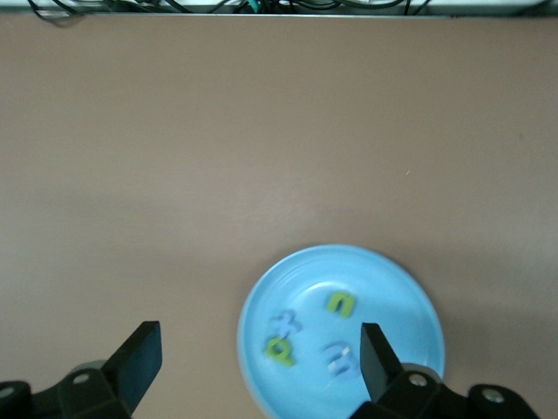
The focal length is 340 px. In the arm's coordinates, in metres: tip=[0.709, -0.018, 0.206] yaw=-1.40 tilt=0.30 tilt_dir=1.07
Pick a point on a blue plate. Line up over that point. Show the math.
Blue plate: at (305, 312)
Where the gripper would land: (318, 289)
Offset right in the image ≈ -0.014 m
Offset up in the image ≈ -0.024 m
Image right, in the arm's axes = (cos(yaw), sin(yaw)) = (cos(-1.40), sin(-1.40)) = (0.170, -0.985)
Image up, in the arm's axes = (-sin(yaw), cos(yaw)) = (0.985, 0.170)
Move = offset right · image right + offset up · image up = -0.014 · (0.170, -0.985) + (-0.024) · (0.985, 0.170) = (-0.026, 0.010) m
Goal = tip + move = (0.709, -0.018) + (-0.026, 0.010) = (0.683, -0.008) m
Distance to move = √((-0.026)² + 0.010²) = 0.028 m
Lined up already (within 0.02 m)? 0.028 ≥ 0.02, so no
